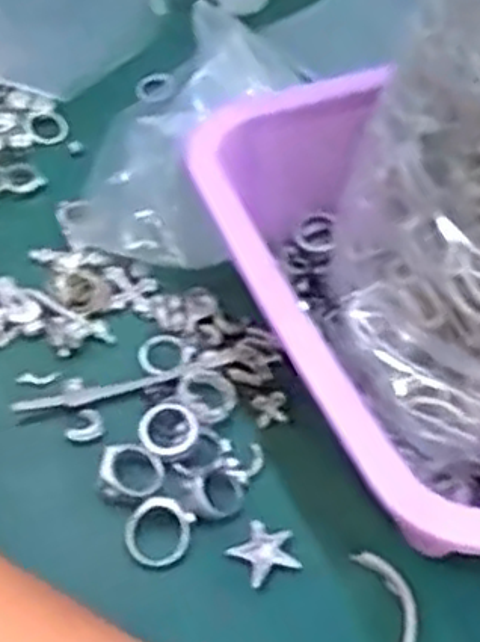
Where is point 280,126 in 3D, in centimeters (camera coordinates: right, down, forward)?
(1.8, -8.6, 42.3)

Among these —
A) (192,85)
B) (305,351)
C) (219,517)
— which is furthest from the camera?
(192,85)

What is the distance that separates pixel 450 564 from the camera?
1.234 feet

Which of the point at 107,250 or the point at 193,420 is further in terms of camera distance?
the point at 107,250

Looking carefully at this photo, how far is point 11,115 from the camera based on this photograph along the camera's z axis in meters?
0.51

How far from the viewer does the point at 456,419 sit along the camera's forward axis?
0.35 meters

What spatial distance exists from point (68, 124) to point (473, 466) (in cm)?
29.1

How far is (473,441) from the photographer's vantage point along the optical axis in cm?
35.2

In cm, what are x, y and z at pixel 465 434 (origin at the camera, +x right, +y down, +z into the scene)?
(8.1, 4.1, 35.0)

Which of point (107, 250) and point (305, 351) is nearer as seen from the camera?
point (305, 351)

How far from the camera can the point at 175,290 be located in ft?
1.47

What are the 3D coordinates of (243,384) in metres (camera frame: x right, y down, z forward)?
(0.002, 0.027, 0.420)

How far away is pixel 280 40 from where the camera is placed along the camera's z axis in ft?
2.01

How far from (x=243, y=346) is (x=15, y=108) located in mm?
197

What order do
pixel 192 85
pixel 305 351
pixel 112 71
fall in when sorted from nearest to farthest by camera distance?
pixel 305 351 < pixel 192 85 < pixel 112 71

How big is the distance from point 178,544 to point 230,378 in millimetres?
78

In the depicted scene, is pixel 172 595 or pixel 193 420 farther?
pixel 193 420

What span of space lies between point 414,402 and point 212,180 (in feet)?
0.40

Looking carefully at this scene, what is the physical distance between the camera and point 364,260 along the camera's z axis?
382 mm

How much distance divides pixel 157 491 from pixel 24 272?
13.0cm

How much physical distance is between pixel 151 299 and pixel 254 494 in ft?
0.35

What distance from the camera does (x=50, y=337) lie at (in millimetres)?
426

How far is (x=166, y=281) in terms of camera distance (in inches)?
17.77
